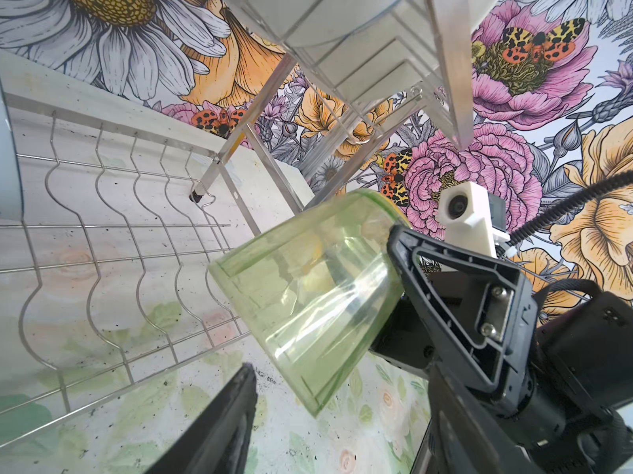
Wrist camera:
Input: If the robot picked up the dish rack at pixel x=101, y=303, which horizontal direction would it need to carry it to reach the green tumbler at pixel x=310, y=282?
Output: right
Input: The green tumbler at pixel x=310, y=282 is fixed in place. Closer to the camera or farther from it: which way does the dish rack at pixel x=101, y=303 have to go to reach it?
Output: closer
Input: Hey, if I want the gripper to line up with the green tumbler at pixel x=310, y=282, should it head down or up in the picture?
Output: up
